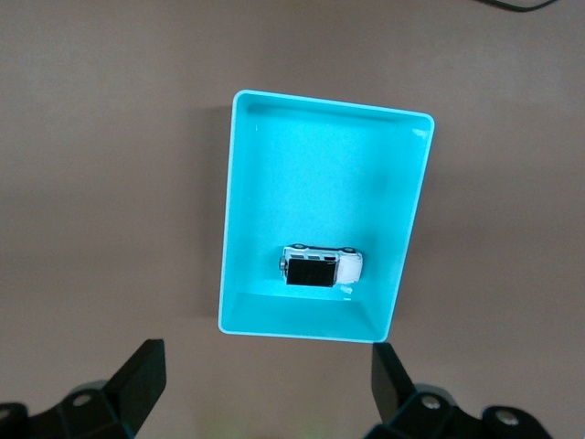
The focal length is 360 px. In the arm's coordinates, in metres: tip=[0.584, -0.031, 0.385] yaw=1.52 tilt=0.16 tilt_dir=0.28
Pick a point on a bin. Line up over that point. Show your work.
Bin: at (311, 174)
Spot straight below the gripper: (271, 199)
Error right in the picture ~ 0.056 m
Error up in the picture ~ 0.034 m
Picture right, in the arm's axes = (cos(yaw), sin(yaw)) = (cos(1.52), sin(1.52)) = (0.051, 0.999)
Picture up, in the arm's axes = (-sin(yaw), cos(yaw)) = (-0.999, 0.051)
Move = error right * picture right + error up * picture up = 0.056 * (0.051, 0.999) + 0.034 * (-0.999, 0.051) = (-0.031, 0.058) m
Target = tip + move = (0.584, -0.031) + (-0.031, 0.058) = (0.553, 0.027) m
Distance to move = sqrt((-0.031)**2 + 0.058**2) = 0.066 m
Lined up before moving (within 0.02 m)? 0.066 >= 0.02, so no
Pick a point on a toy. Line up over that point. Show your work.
Toy: at (322, 264)
Spot straight below the gripper: (271, 199)
Error right in the picture ~ 0.069 m
Error up in the picture ~ -0.091 m
Picture right, in the arm's axes = (cos(yaw), sin(yaw)) = (cos(1.52), sin(1.52)) = (0.051, 0.999)
Picture up, in the arm's axes = (-sin(yaw), cos(yaw)) = (-0.999, 0.051)
Move = error right * picture right + error up * picture up = 0.069 * (0.051, 0.999) + (-0.091) * (-0.999, 0.051) = (0.094, 0.064) m
Target = tip + move = (0.584, -0.031) + (0.094, 0.064) = (0.678, 0.033) m
Distance to move = sqrt(0.094**2 + 0.064**2) = 0.114 m
Lined up before moving (within 0.02 m)? 0.114 >= 0.02, so no
